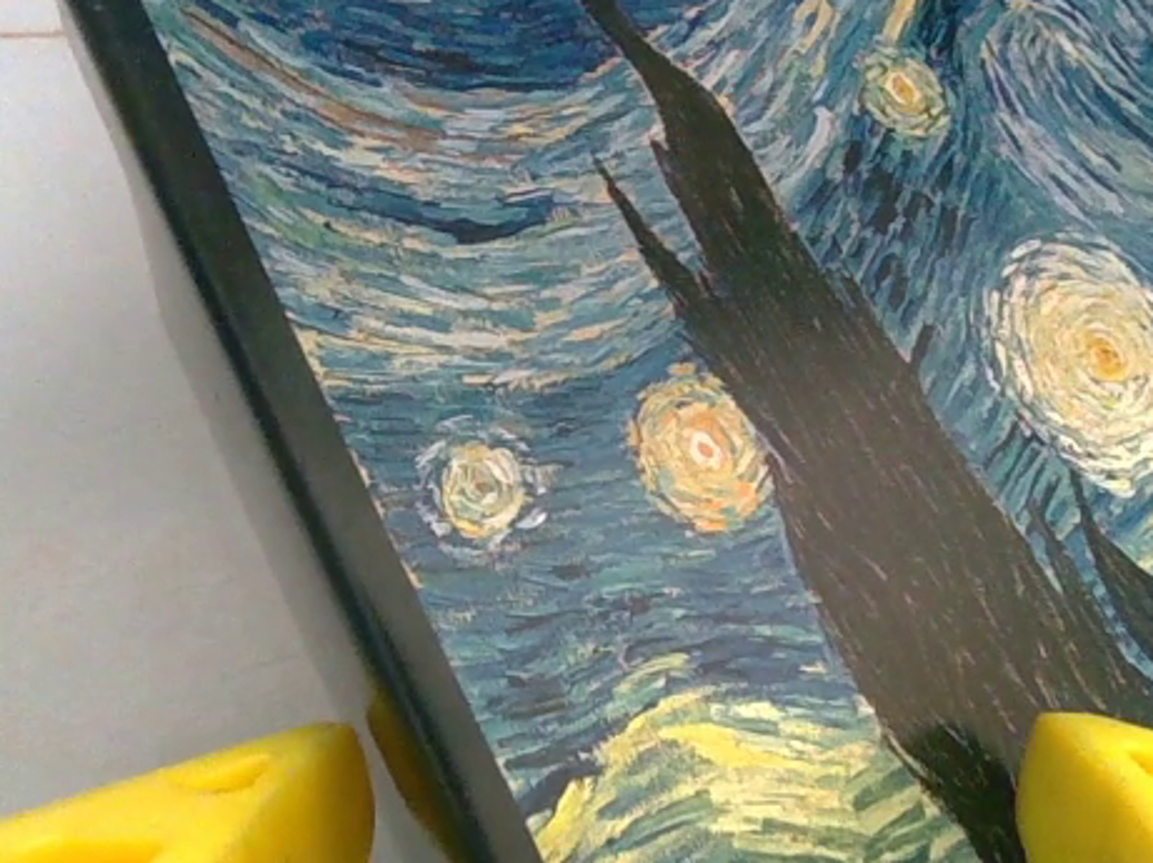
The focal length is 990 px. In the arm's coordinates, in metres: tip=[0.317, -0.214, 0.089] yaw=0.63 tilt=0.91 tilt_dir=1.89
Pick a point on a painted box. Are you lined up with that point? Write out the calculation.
Painted box: at (876, 308)
Where the gripper would land if lowered straight down: (695, 767)
Error right in the image: about 0.016 m
Error up in the image: about 0.045 m
Image right, in the arm's axes = (cos(yaw), sin(yaw)) = (cos(0.63), sin(0.63)) = (0.808, 0.589)
Image up, in the arm's axes = (-sin(yaw), cos(yaw)) = (-0.589, 0.808)
Move = error right * image right + error up * image up = 0.016 * (0.808, 0.589) + 0.045 * (-0.589, 0.808) = (-0.014, 0.046) m
New position = tip + move = (0.317, -0.214) + (-0.014, 0.046) = (0.303, -0.168) m
Length of the move = sqrt((-0.014)^2 + 0.046^2) = 0.048 m
Lined up (within 0.02 m)? 0.048 >= 0.02, so no
